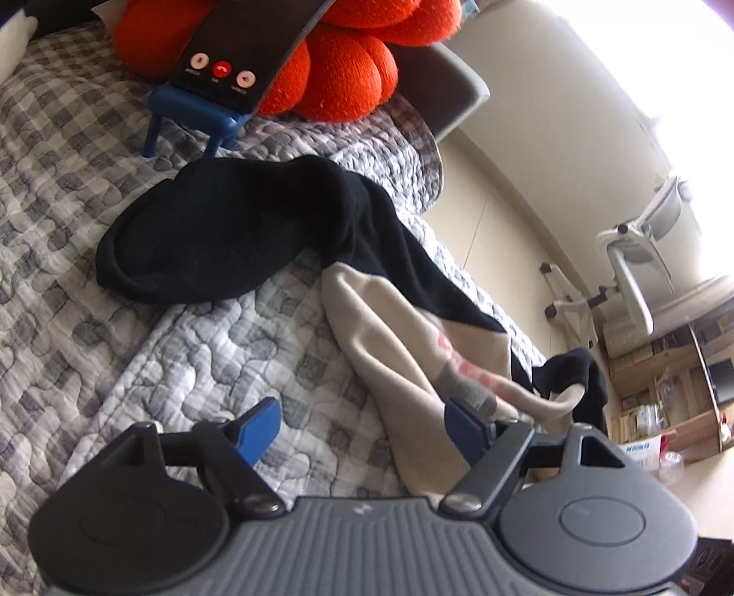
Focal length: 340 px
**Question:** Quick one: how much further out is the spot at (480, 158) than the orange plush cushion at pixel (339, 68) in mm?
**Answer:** 1485 millimeters.

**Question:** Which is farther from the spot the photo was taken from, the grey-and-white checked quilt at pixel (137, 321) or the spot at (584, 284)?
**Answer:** The spot at (584, 284).

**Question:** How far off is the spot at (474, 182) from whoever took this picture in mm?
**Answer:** 1648 millimeters.

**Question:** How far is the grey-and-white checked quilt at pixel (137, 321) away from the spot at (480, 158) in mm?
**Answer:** 2035 millimeters.

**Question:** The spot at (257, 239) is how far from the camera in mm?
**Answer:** 191 millimeters.

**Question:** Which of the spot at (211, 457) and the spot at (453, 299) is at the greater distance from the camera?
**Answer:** The spot at (453, 299).

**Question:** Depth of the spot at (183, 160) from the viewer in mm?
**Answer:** 219 millimeters.

